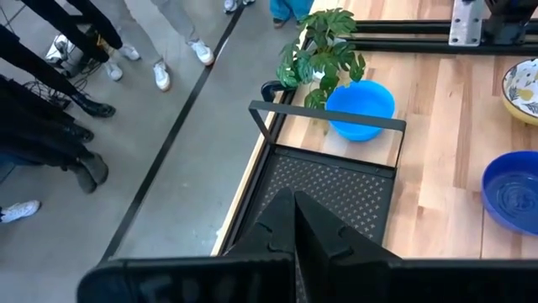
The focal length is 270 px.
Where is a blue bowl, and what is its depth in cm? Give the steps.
Location: (510, 173)
Edges: (509, 153), (509, 228)
Span in the image = 228 - 153 = 75 px
Physical span ≈ 10.7 cm
Depth = focal length * physical span / span in the image = 270 * 10.7 / 75 = 38.5 cm
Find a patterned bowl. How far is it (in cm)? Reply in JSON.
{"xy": [519, 80], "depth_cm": 44.3}
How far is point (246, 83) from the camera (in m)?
1.867
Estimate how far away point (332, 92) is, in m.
0.521
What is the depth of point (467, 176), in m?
0.427
